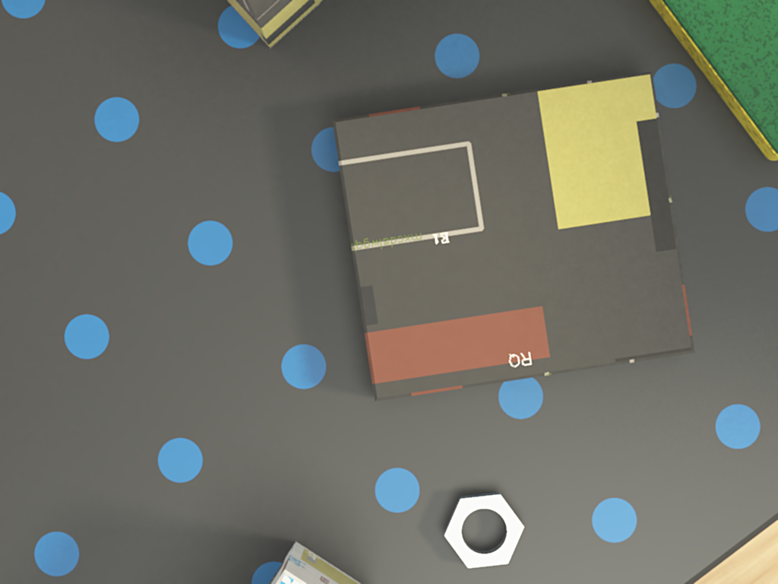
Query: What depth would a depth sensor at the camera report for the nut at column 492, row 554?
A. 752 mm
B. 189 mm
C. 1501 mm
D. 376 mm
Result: A.
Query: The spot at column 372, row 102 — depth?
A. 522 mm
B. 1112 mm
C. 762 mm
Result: C.
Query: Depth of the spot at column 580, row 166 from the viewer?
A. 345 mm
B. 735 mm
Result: B.
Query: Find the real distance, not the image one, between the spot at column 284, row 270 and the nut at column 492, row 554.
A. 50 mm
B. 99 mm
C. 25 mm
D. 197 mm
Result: B.
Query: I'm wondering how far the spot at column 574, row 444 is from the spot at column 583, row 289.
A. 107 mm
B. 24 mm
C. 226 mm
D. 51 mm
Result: D.
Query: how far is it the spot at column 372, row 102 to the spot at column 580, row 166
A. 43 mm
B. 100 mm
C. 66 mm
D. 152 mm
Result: C.
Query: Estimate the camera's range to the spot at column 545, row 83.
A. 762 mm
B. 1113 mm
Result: A.
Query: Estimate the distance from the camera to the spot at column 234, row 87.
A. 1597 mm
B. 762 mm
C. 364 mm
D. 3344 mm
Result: B.
